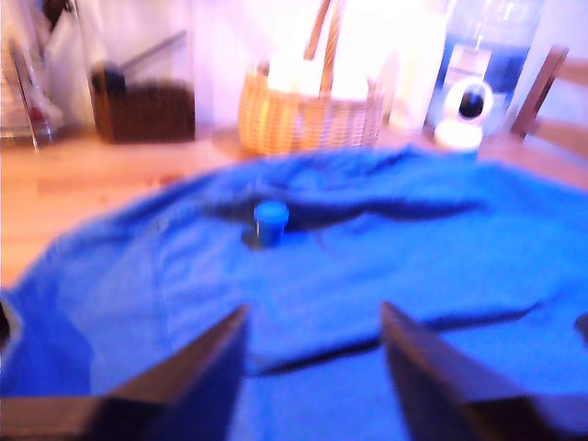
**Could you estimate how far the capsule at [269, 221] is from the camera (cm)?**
41.9

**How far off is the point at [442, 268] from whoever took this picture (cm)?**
43.6

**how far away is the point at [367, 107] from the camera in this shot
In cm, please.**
58.4

